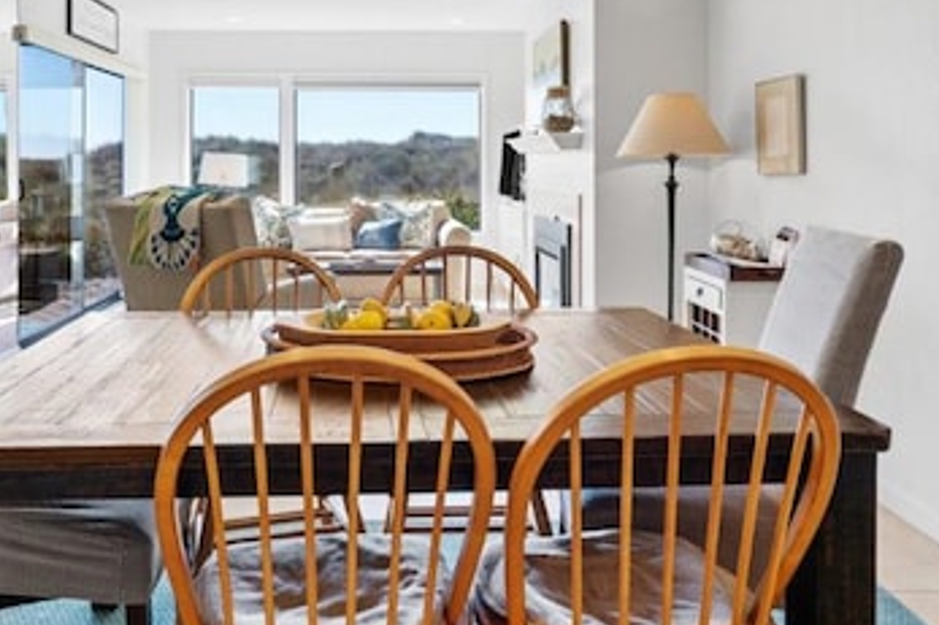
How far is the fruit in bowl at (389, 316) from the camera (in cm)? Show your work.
Edges: (318, 317), (478, 315)
Actual size ~ 31.5 cm
Size in pixels = sqrt((478 - 318)**2 + (317 - 315)**2) = 160 px
Focal length ~ 950 px
Depth = focal length * actual size / size in pixels = 950 * 31.5 / 160 = 187.0 cm
